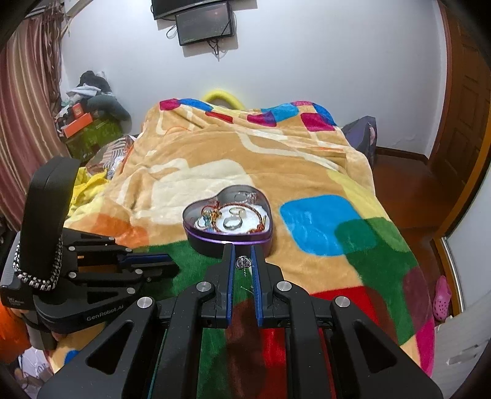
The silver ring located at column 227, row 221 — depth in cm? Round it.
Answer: 21 cm
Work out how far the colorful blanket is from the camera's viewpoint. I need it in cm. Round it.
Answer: 19 cm
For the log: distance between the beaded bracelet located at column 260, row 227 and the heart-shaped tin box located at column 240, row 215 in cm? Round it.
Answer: 3 cm
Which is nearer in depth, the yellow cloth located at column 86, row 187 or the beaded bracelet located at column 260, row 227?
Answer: The beaded bracelet
